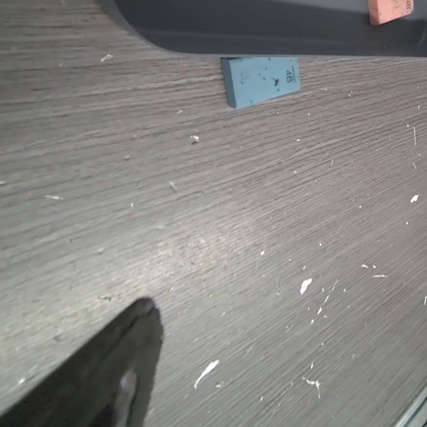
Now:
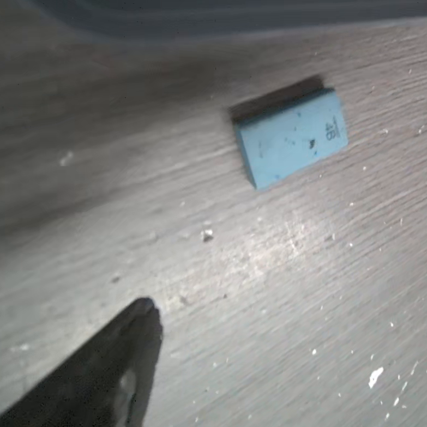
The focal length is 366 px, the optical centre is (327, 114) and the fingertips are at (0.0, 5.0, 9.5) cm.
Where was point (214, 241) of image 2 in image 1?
[199, 145]
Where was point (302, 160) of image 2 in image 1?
[269, 93]
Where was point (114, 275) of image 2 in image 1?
[127, 155]
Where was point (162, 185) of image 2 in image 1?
[168, 93]
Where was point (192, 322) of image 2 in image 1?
[177, 206]
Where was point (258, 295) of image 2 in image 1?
[226, 196]
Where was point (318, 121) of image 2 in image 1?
[281, 67]
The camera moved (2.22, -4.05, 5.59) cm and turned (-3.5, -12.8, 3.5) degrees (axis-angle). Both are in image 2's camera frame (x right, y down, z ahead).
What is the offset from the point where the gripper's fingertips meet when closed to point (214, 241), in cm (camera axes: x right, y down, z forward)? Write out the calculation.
Same point in image 1: (199, 145)
Lens distortion: small
Without the rotation = (199, 145) rotated by (3.5, 12.8, -3.5) degrees = (287, 126)
Parallax in y = 126 - 241 = -115 px
Pixels from centre = 126 - 114 = 12 px
Depth = (focal length * move down - pixels from centre * move ahead) / parallax = (366 * (-4.05) - 12 * 5.59) / (-115) = (-1482.3 - 67.08) / (-115) = -1549.38 / (-115) = 13.5 cm
Right of the camera ≈ -4.2 cm
Down from the camera ≈ 4.4 cm
From the fingertips = (right, down, depth) - fingertips = (-4.2, 4.4, 13.5) - (0.0, 5.0, 9.5) = (-4.2, -0.6, 4.0) cm
Would closing now pinch that exact spot? no
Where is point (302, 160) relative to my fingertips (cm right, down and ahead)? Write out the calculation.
Same point in image 1: (269, 93)
Lens distortion: small
Without the rotation = (269, 93) rotated by (3.5, 12.8, -3.5) degrees = (349, 72)
Parallax in y = 72 - 160 = -88 px
Pixels from centre = 72 - 114 = -42 px
Depth = (focal length * move down - pixels from centre * move ahead) / parallax = (366 * (-4.05) - (-42) * 5.59) / (-88) = (-1482.3 - (-234.78)) / (-88) = -1247.52 / (-88) = 14.2 cm
Right of the camera = (x - centre x) * depth / focal length = (302 - 327) * 14.2 / 366 = -1.0 cm
Down from the camera = (y - centre y) * depth / focal length = (160 - 114) * 14.2 / 366 = 1.8 cm
From the fingertips = (right, down, depth) - fingertips = (-1.0, 1.8, 14.2) - (0.0, 5.0, 9.5) = (-1.0, -3.2, 4.7) cm
Would closing now pinch that exact spot? no
